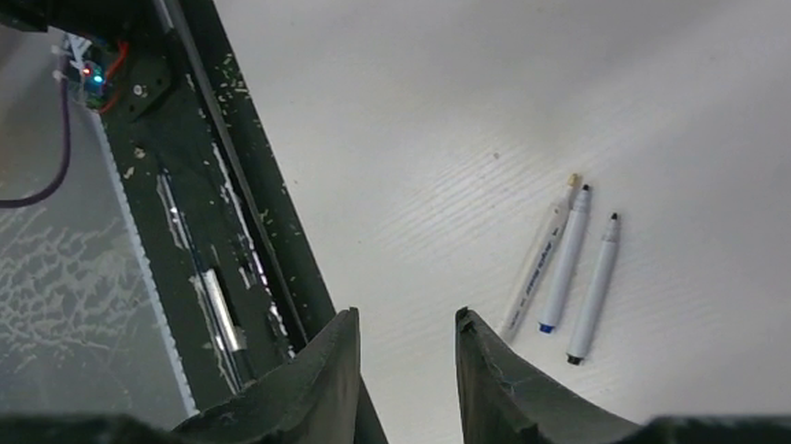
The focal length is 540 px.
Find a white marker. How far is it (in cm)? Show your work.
Pixel: (583, 336)
Endpoints: (574, 363), (618, 220)
Span in pixels = sqrt((618 - 574)^2 + (363 - 220)^2) = 150 px
Physical span: about 8.2 cm
Distance from the camera = focal length * physical span / span in pixels = 540 * 8.2 / 150 = 29.5 cm
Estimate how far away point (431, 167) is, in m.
0.345
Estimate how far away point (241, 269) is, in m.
0.418
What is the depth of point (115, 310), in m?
0.485
